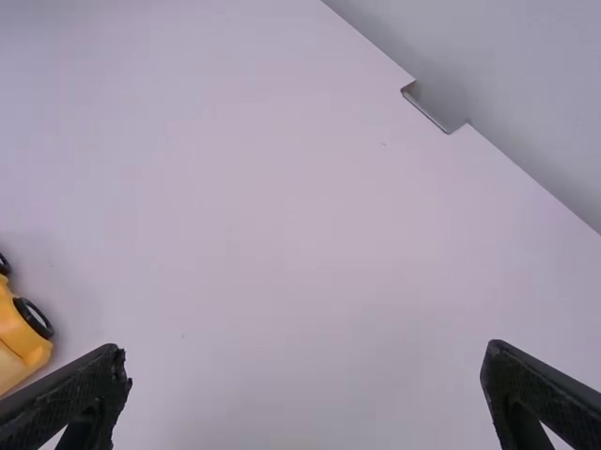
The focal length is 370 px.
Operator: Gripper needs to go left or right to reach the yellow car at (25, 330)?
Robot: Left.
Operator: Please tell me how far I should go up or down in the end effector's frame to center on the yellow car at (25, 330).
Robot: Down: 55 mm.
